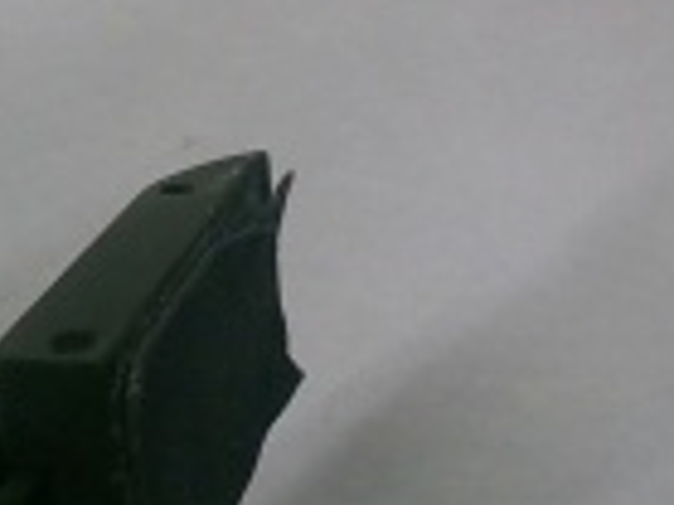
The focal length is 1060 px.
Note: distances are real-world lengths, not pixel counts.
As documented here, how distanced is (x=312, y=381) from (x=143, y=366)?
0.067 metres

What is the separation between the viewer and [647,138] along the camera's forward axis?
0.156m

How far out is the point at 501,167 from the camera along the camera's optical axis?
153 mm

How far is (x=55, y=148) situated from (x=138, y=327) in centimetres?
8.5

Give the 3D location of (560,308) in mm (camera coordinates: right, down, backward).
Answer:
(31, 8, -144)

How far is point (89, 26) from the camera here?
0.532 ft

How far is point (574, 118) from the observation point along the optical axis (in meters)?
0.158

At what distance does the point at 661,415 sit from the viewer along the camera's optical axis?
5.38 inches

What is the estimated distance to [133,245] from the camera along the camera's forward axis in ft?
0.278

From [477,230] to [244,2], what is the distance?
0.052 metres

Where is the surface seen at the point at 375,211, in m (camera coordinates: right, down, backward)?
(0.006, -0.006, -0.149)

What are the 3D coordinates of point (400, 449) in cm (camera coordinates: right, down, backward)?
(0.8, 2.5, -13.5)

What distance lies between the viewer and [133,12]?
0.163 meters

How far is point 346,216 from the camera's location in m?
0.149

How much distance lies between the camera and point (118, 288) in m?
0.078
